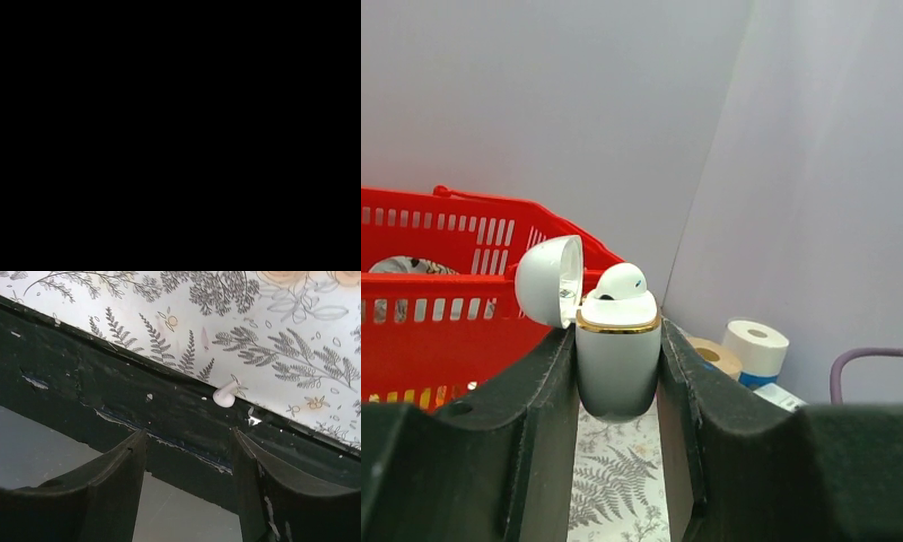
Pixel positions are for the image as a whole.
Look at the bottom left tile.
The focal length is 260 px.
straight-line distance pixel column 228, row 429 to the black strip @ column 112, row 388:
11.7 centimetres
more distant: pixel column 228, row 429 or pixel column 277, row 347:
Pixel column 228, row 429
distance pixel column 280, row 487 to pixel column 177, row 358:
16.0 centimetres
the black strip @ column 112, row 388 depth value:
25.2 centimetres
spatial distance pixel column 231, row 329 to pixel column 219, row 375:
3.8 centimetres
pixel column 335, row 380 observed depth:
18.3 centimetres
